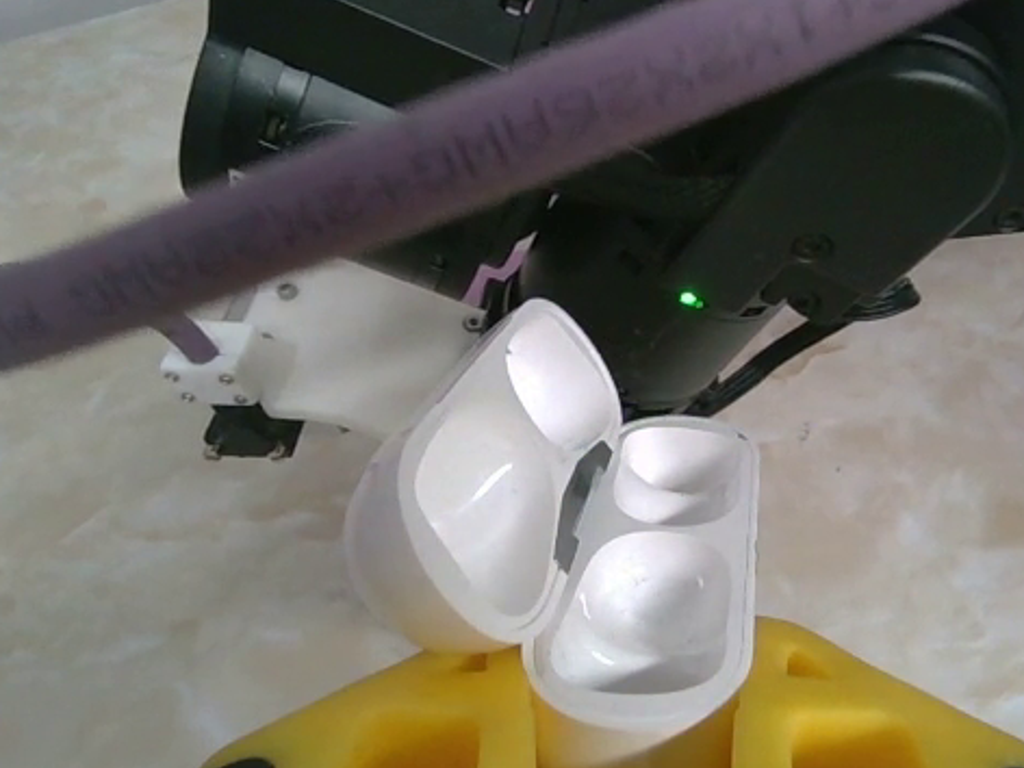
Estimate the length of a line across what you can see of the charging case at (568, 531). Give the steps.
Physical span ≈ 3.7 cm
Opposite edges: (412, 424), (750, 656)
Span in pixels = √((750 - 412)² + (656 - 424)²) = 410 px
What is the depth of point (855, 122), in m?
0.111
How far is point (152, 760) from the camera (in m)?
0.286
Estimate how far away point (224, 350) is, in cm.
21.8
